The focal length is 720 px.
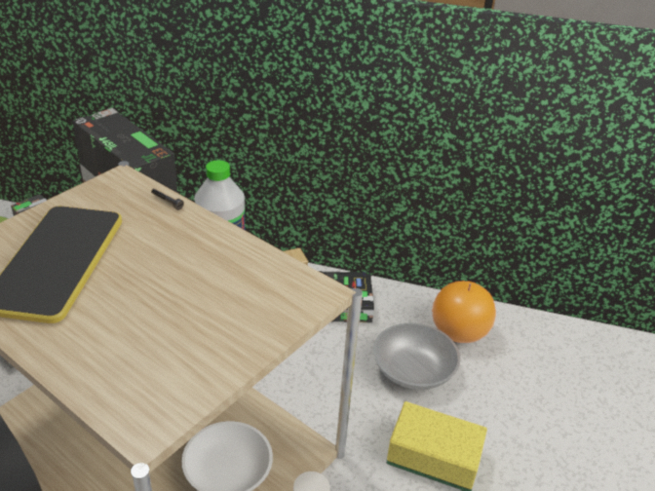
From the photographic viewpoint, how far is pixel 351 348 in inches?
26.13

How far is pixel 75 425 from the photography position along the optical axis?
76.8cm

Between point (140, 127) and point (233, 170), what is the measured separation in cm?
19.5

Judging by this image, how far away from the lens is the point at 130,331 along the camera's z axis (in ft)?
1.889

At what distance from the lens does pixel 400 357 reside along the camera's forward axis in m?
0.885

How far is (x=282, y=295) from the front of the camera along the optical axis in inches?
24.43

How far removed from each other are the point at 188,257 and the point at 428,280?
80.3 centimetres

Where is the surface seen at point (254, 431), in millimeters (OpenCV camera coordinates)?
(-77, 196, 754)

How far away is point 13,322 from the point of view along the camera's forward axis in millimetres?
576

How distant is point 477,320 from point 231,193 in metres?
0.350

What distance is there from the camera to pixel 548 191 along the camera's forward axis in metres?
1.214

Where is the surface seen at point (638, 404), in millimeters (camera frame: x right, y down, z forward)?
(363, 186, 851)

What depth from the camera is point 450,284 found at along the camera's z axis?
2.963 ft

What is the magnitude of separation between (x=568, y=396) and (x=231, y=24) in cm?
77.3

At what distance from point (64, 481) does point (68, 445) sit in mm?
44

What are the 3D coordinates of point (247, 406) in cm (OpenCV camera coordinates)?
(-9.1, 18.1, 80.2)

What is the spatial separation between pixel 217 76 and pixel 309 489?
0.840m

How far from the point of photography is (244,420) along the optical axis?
0.786 meters
